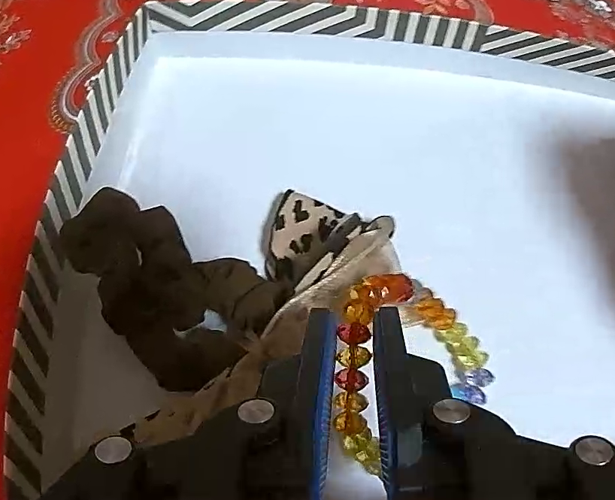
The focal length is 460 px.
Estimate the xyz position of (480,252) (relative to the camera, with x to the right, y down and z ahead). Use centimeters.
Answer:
(7.2, 0.2, 18.3)

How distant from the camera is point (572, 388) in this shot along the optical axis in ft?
0.507

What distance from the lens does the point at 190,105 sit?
0.695 feet

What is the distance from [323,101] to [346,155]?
0.035 meters

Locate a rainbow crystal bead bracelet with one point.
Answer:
(454, 337)

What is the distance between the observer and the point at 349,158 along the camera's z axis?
0.201 meters

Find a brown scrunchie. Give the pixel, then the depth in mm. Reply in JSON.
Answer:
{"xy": [161, 285], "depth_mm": 142}

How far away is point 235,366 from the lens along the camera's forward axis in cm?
13.5

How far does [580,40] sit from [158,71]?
0.992 feet

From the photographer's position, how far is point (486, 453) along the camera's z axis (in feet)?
0.225

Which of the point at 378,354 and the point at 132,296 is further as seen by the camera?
the point at 132,296

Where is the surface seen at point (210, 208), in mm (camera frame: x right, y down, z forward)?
(-40, -16, 185)

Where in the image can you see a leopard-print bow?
[311,240]

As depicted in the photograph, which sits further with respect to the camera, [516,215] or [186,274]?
[516,215]

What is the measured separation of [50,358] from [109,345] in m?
0.025

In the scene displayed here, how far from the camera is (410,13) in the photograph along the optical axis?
0.206 meters

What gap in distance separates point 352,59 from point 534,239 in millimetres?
131

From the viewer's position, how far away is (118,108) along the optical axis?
187 mm

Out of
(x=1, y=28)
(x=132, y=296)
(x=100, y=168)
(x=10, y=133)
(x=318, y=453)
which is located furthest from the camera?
(x=1, y=28)

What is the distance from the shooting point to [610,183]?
207 millimetres
